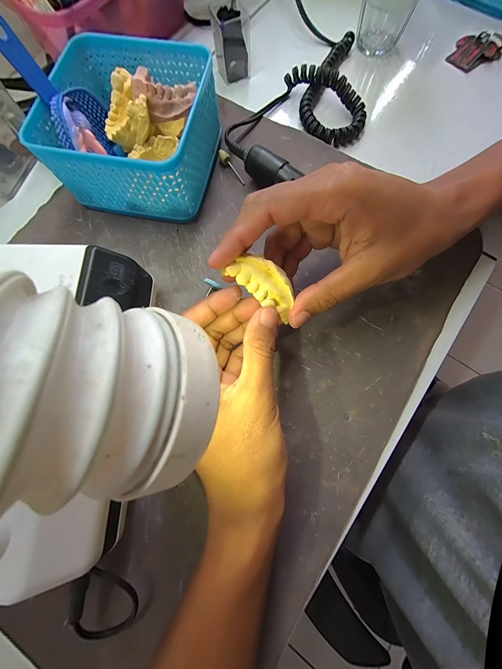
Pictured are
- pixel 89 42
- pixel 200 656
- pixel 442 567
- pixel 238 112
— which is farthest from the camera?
pixel 238 112

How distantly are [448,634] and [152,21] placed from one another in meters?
0.64

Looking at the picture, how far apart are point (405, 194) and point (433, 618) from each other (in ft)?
0.96

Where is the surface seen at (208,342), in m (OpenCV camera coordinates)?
(-0.014, 0.003, 0.078)

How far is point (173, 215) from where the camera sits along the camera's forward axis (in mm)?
219

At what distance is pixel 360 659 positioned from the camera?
1.077 feet

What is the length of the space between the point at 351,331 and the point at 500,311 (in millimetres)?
1388

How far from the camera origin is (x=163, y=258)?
0.22 meters

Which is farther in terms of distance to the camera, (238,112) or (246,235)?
(238,112)

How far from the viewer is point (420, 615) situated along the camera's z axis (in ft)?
0.57

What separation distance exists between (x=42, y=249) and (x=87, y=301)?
51mm

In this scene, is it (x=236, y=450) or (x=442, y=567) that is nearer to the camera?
(x=236, y=450)

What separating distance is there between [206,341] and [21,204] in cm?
31.3

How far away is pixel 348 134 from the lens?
241 millimetres

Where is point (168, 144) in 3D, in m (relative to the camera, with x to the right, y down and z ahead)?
(-0.076, -0.176, 0.212)

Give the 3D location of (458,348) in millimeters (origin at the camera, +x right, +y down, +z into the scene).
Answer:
(1098, 76, 1210)

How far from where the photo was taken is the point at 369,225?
12.6cm

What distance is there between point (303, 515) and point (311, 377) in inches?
3.97

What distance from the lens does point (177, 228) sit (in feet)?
0.75

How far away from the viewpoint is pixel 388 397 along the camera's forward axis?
7.34 inches

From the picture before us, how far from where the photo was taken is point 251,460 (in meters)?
0.12

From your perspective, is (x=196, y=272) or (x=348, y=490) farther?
(x=196, y=272)

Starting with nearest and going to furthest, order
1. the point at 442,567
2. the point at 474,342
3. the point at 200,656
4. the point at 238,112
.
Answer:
the point at 200,656, the point at 442,567, the point at 238,112, the point at 474,342
